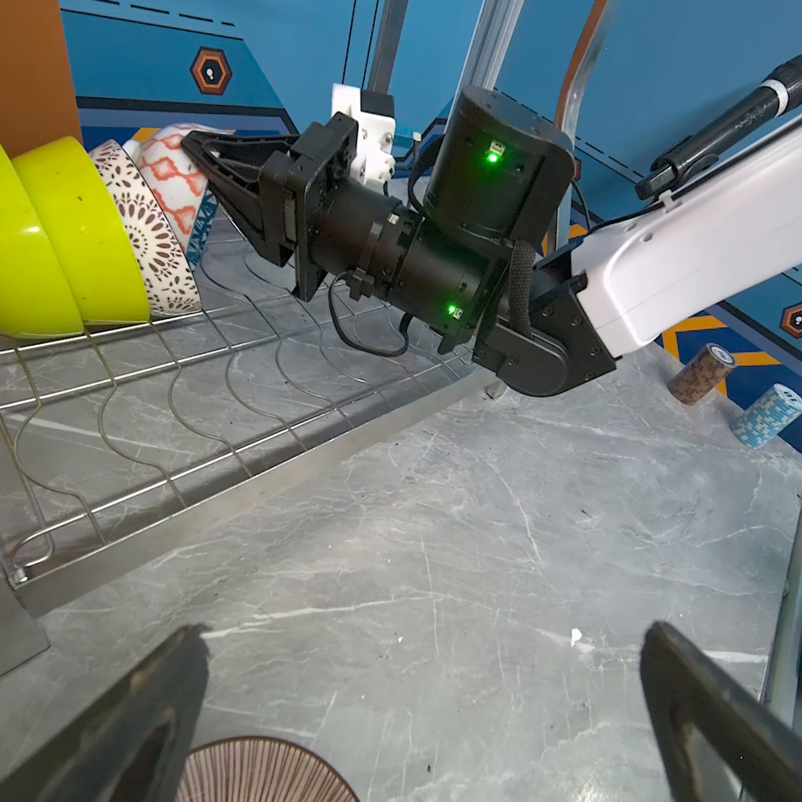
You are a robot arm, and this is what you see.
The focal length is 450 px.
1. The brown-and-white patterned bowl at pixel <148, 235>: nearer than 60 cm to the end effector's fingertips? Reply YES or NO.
YES
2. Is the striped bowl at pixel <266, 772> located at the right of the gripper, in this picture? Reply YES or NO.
NO
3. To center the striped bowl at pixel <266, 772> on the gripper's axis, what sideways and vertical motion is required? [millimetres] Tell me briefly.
Move 65 mm left and 121 mm down.
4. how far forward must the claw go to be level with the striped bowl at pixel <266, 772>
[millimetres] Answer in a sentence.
The approach-axis offset between the TCP and the striped bowl at pixel <266, 772> is 35 mm.
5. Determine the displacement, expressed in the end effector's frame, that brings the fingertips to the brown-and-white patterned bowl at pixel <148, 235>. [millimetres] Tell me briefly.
Go 171 mm left, 44 mm up and 224 mm forward.
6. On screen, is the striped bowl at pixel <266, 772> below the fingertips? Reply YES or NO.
YES.
